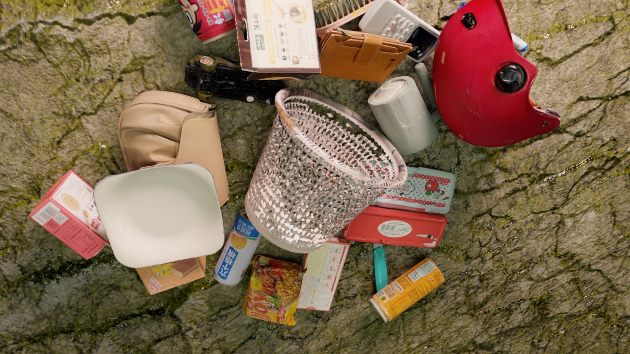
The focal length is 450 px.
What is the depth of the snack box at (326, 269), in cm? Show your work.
Edges: (332, 237), (309, 309)
Physical size ≈ 14.6 cm
Size in the image = √((332 − 309)² + (309 − 237)²) = 76 px
Distance from the camera = focal length × physical size / size in the image = 450 × 14.6 / 76 = 86.4 cm
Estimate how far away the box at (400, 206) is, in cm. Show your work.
Edges: (342, 230), (444, 229)
Physical size ≈ 19.0 cm
Size in the image = √((444 − 342)² + (230 − 229)²) = 102 px
Distance from the camera = focal length × physical size / size in the image = 450 × 19.0 / 102 = 83.8 cm
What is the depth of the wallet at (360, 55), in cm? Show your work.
Edges: (321, 39), (411, 51)
Physical size ≈ 13.7 cm
Size in the image = √((411 − 321)² + (51 − 39)²) = 91 px
Distance from the camera = focal length × physical size / size in the image = 450 × 13.7 / 91 = 67.7 cm
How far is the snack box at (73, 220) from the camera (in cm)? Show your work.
Edges: (45, 194), (108, 244)
Physical size ≈ 12.4 cm
Size in the image = √((108 − 45)² + (244 − 194)²) = 80 px
Distance from the camera = focal length × physical size / size in the image = 450 × 12.4 / 80 = 69.8 cm
